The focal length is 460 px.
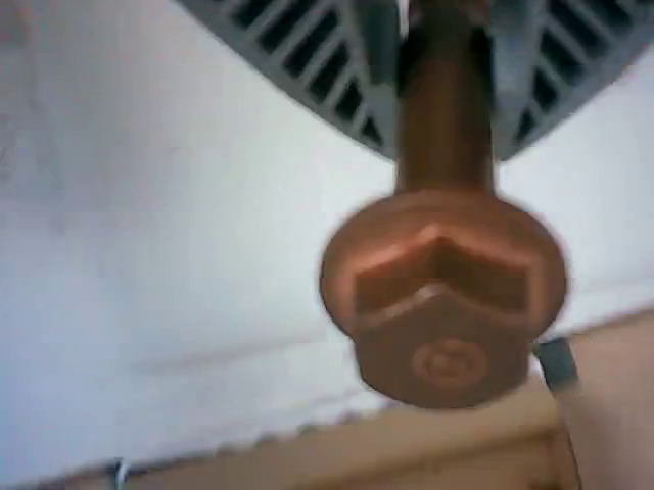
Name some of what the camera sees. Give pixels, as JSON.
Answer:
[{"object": "copper-coloured hexagonal flange bolt", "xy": [441, 296]}]

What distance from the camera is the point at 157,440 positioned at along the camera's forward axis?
1.037ft
